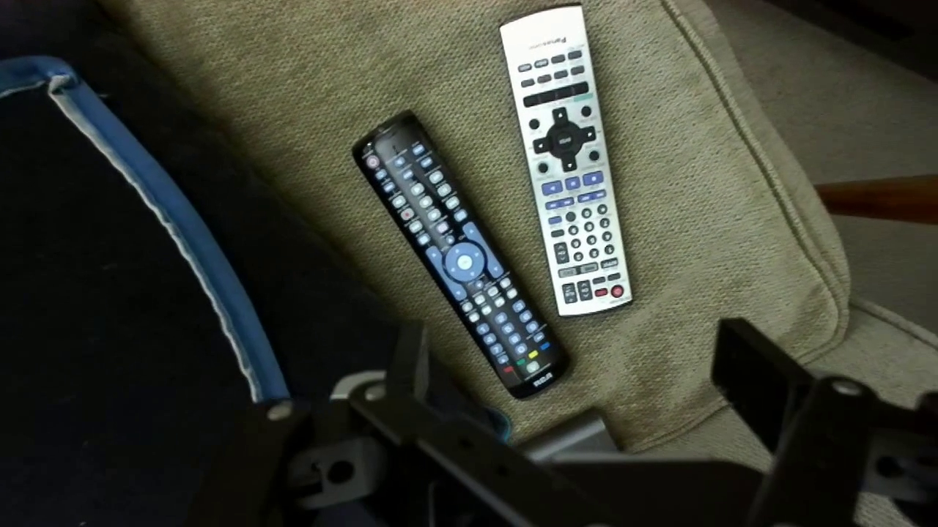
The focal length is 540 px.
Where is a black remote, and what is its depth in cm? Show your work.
Position in the image: (462, 259)
Edges: (377, 126), (546, 387)
Apparent span = √((546 − 377)² + (387 − 126)²) = 311 px
Actual span ≈ 20.3 cm
Distance from the camera = focal length × actual span ÷ apparent span = 540 × 20.3 ÷ 311 = 35.2 cm
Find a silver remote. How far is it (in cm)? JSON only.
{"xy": [569, 161], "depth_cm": 33.6}
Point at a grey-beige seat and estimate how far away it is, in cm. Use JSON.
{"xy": [697, 219], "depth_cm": 35.9}
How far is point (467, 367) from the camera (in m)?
0.38
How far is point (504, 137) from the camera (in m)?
0.35
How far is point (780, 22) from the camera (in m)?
0.74
